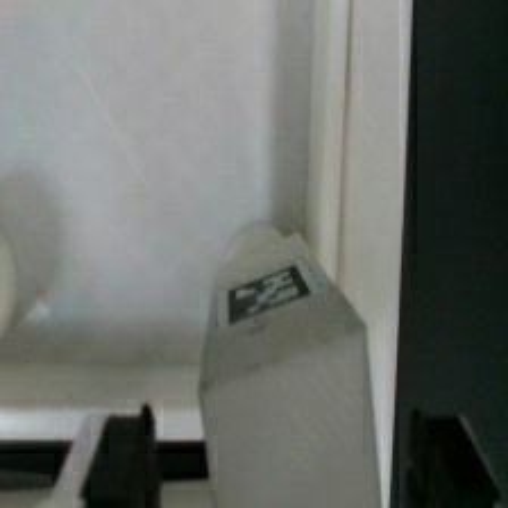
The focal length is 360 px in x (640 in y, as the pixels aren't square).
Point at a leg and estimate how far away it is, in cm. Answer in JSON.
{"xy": [291, 377], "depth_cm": 6.5}
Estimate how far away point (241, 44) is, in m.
0.14
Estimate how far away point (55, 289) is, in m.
0.14
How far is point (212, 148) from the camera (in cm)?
14.1
